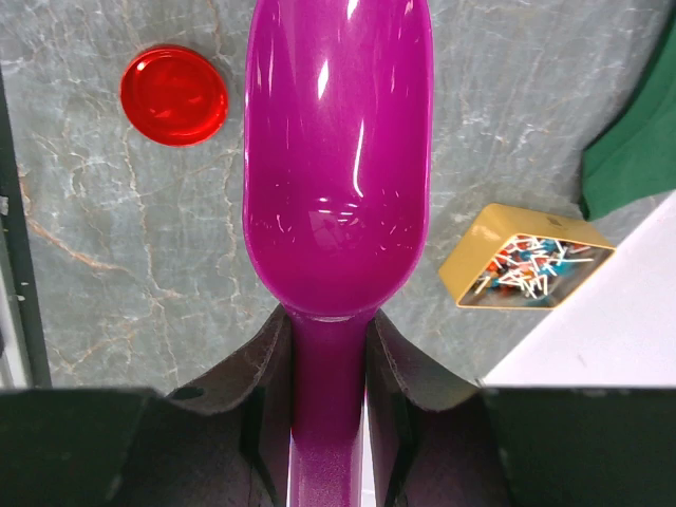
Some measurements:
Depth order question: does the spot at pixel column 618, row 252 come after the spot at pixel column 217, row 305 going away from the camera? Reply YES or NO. YES.
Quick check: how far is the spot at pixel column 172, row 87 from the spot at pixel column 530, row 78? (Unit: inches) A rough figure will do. 11
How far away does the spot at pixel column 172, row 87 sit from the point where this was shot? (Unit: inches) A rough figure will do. 10
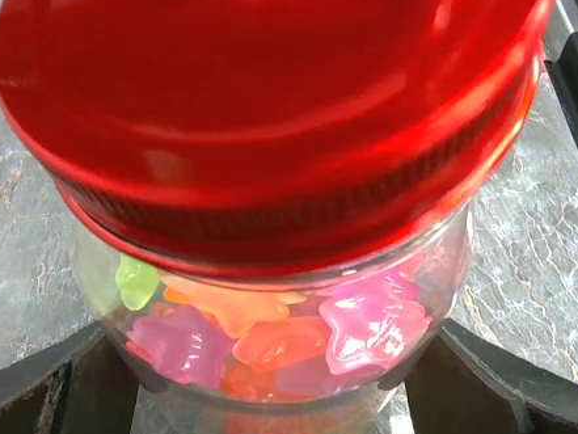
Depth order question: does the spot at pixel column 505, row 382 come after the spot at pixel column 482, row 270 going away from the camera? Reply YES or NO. NO.
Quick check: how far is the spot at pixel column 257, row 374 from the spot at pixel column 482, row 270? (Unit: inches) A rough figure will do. 6
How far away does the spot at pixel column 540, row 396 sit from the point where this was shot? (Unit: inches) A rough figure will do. 3
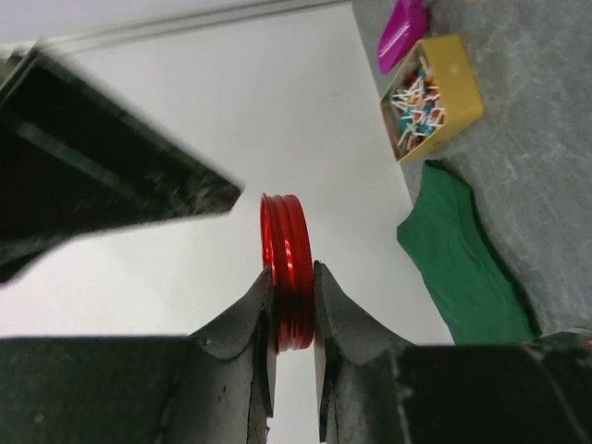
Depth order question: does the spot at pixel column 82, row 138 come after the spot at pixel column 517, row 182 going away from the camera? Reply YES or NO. NO.
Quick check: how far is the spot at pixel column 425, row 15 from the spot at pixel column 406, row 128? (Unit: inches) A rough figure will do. 7
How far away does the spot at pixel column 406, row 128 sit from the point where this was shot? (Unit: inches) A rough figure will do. 25
